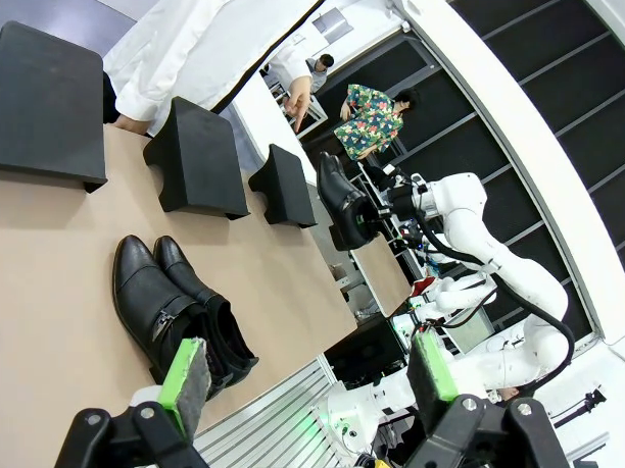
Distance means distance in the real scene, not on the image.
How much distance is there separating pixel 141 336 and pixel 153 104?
53.8 cm

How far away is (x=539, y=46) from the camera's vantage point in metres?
3.528

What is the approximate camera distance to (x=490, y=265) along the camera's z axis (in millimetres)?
775

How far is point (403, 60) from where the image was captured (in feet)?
15.183

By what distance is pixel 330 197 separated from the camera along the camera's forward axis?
952mm

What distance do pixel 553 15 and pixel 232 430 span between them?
5.295 m

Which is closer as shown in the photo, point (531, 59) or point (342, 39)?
point (531, 59)

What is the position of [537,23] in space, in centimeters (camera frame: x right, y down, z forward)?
(283.0, -266.9, 351.3)

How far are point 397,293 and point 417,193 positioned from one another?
1610mm

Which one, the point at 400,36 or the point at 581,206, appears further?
the point at 400,36

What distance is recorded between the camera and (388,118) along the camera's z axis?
3003 millimetres

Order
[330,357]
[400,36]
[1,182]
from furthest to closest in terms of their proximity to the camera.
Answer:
[400,36]
[330,357]
[1,182]

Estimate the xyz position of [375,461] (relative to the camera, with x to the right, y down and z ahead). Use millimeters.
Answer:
(196, 704, 986)

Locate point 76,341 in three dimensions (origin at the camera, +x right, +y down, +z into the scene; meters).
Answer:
(-0.297, 0.133, 0.385)

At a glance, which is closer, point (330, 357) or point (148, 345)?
point (148, 345)

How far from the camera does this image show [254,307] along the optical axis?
0.780 m

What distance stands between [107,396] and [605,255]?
14.939 feet

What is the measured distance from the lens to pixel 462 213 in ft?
2.687

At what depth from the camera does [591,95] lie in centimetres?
326.1

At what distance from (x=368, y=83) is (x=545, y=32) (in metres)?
2.564

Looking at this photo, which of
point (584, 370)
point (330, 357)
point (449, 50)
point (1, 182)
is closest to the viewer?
point (1, 182)

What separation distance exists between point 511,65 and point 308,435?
4545 mm

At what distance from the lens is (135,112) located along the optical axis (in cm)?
72.9
